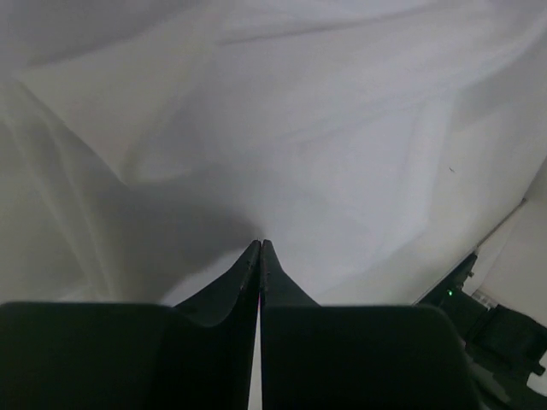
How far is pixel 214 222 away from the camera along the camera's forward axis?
14.5cm

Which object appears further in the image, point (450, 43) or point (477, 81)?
point (477, 81)

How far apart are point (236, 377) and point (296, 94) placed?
0.111 meters

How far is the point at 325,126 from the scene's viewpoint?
16.0cm

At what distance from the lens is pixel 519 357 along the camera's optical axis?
0.428 meters

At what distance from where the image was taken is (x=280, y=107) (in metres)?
0.137

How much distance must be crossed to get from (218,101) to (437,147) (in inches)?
7.58

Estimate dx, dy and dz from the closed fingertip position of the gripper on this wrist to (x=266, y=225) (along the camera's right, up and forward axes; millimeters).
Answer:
(2, 8, 19)

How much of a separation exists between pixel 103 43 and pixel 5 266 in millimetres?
73

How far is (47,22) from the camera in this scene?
80mm

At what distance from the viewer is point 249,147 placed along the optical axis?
0.137 metres

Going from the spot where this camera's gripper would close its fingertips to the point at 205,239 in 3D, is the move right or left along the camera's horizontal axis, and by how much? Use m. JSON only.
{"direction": "left", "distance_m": 0.024}

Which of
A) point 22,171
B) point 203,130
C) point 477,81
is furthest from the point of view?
point 477,81

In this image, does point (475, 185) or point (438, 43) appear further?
point (475, 185)

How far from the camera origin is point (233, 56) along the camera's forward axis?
0.113 meters

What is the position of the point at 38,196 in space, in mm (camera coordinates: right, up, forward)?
(-69, 4, 97)

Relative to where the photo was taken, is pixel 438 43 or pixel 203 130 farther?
pixel 438 43

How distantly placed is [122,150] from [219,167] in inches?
1.49

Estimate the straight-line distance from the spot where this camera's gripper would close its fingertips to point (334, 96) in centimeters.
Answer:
7.6

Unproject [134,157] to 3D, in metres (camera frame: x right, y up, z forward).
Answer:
(-0.045, 0.016, 0.109)

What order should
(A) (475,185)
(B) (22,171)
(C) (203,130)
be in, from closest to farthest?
(B) (22,171), (C) (203,130), (A) (475,185)

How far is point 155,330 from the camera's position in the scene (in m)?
0.033

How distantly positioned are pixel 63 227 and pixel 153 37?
6.5 centimetres

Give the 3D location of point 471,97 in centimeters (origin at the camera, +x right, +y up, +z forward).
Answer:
(15.1, 8.4, 25.4)

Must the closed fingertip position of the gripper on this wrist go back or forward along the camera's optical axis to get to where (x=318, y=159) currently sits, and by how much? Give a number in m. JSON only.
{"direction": "forward", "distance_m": 0.020}

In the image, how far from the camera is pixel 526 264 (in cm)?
70.3

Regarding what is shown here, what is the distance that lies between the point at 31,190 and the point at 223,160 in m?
0.063
